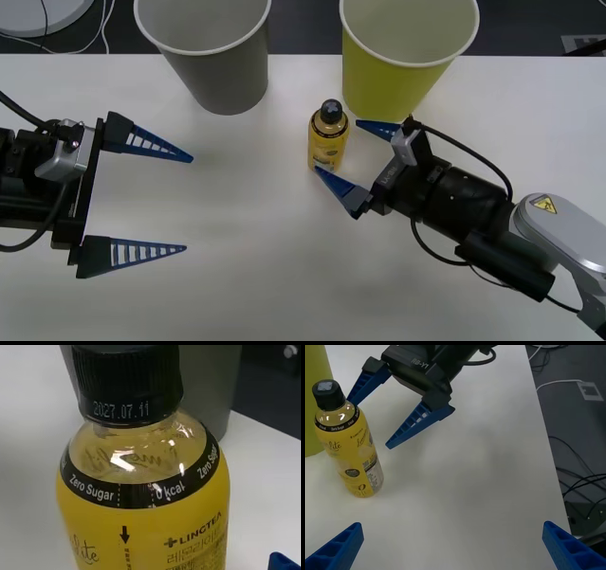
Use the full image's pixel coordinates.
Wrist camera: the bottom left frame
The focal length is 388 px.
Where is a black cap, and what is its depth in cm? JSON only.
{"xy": [129, 366], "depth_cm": 9.9}
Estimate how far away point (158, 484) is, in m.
0.114
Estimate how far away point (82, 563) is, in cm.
14.0
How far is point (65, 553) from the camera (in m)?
0.308
